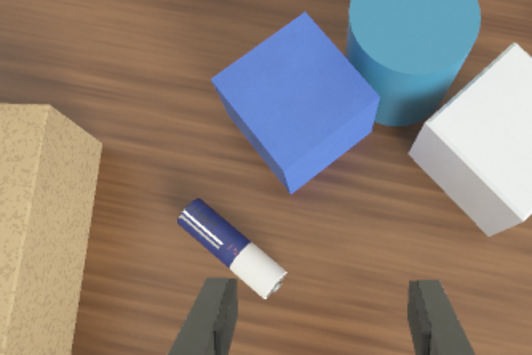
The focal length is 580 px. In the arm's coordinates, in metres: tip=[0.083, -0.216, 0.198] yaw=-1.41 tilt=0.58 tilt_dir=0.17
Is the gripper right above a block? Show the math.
Block: at (297, 101)
Where the gripper would land: (323, 302)
Error right in the image ~ -0.011 m
Error up in the image ~ 0.074 m
Image right, in the arm's axes = (cos(yaw), sin(yaw)) = (cos(-1.41), sin(-1.41)) = (0.160, -0.987)
Image up, in the arm's axes = (-sin(yaw), cos(yaw)) = (0.987, 0.160)
Move = error right * image right + error up * image up = -0.011 * (0.160, -0.987) + 0.074 * (0.987, 0.160) = (0.071, 0.023) m
New position = tip + move = (0.083, -0.216) + (0.071, 0.023) = (0.154, -0.193) m
Length of the move = sqrt(0.071**2 + 0.023**2) = 0.075 m
Lined up (within 0.02 m)? 0.075 >= 0.02, so no
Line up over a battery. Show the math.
Battery: at (232, 248)
Where the gripper would land: (323, 302)
Error right in the image ~ -0.038 m
Error up in the image ~ 0.020 m
Image right, in the arm's axes = (cos(yaw), sin(yaw)) = (cos(-1.41), sin(-1.41)) = (0.160, -0.987)
Image up, in the arm's axes = (-sin(yaw), cos(yaw)) = (0.987, 0.160)
Move = error right * image right + error up * image up = -0.038 * (0.160, -0.987) + 0.020 * (0.987, 0.160) = (0.014, 0.041) m
New position = tip + move = (0.083, -0.216) + (0.014, 0.041) = (0.097, -0.175) m
Length of the move = sqrt(0.014**2 + 0.041**2) = 0.043 m
Lined up before the move (within 0.02 m)? 0.043 >= 0.02, so no
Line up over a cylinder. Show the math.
Cylinder: at (411, 34)
Where the gripper would land: (323, 302)
Error right in the image ~ 0.032 m
Error up in the image ~ 0.095 m
Image right, in the arm's axes = (cos(yaw), sin(yaw)) = (cos(-1.41), sin(-1.41)) = (0.160, -0.987)
Image up, in the arm's axes = (-sin(yaw), cos(yaw)) = (0.987, 0.160)
Move = error right * image right + error up * image up = 0.032 * (0.160, -0.987) + 0.095 * (0.987, 0.160) = (0.099, -0.016) m
New position = tip + move = (0.083, -0.216) + (0.099, -0.016) = (0.182, -0.232) m
Length of the move = sqrt(0.099**2 + (-0.016)**2) = 0.100 m
Lined up before the move (within 0.02 m)? 0.100 >= 0.02, so no
